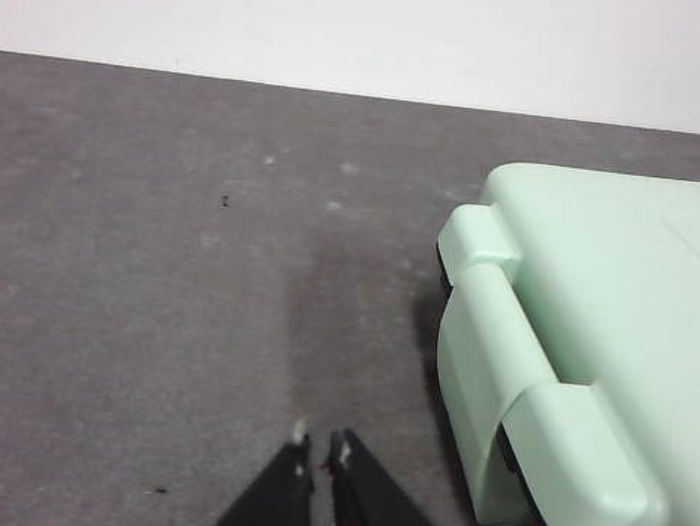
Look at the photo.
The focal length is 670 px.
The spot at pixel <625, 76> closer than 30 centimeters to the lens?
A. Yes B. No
B.

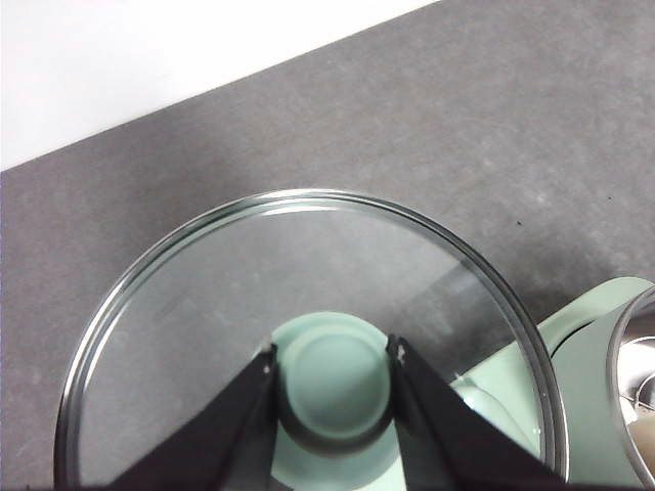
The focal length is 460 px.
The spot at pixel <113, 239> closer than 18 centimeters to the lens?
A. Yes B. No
B.

